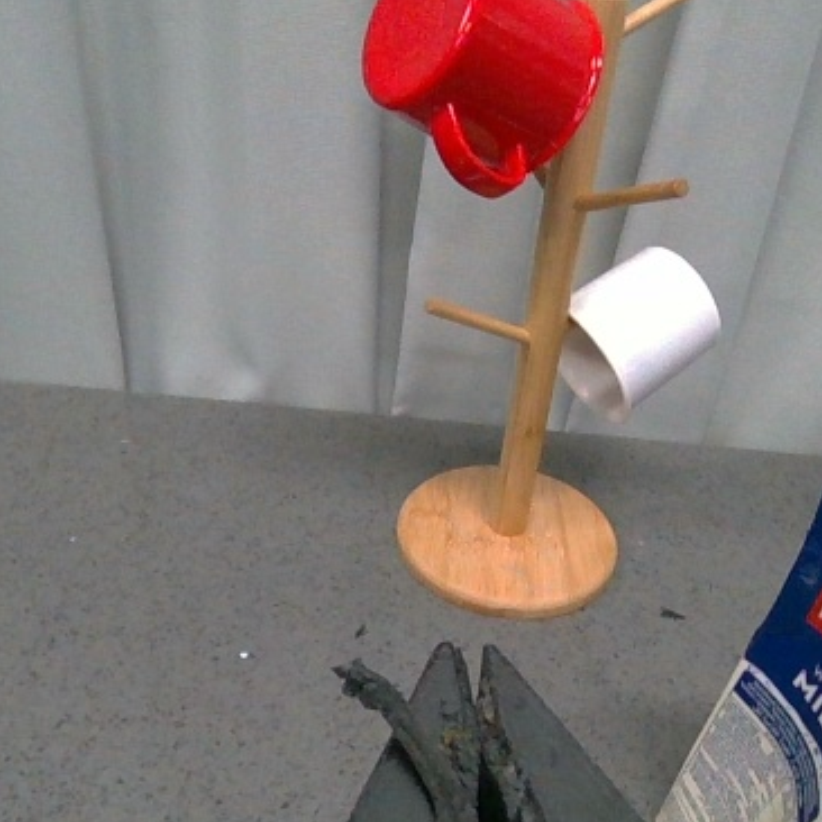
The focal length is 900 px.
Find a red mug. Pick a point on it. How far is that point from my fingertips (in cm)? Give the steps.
Where the fingertips would meet: at (462, 675), depth ≈ 10.2 cm
Red mug: at (490, 59), depth ≈ 33.2 cm
Forward = object depth - fingertip depth = 33.2 - 10.2 = 23.0 cm
Right of the fingertips ≈ 3.4 cm
Down from the fingertips ≈ -18.7 cm
Total distance = √(forward² + right² + down²) = √(23.0² + 3.4² + (-18.7)²) = 29.8 cm
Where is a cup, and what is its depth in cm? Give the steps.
Pixel: (645, 320)
Opposite edges: (569, 383), (695, 274)
Size in the image = √((695 - 569)² + (383 - 274)²) = 167 px
Real size ≈ 9.1 cm
Depth = focal length · real size / size in the image = 900 · 9.1 / 167 = 49.0 cm
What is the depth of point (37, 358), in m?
0.654
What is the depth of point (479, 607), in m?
0.490
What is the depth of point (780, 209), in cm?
55.5
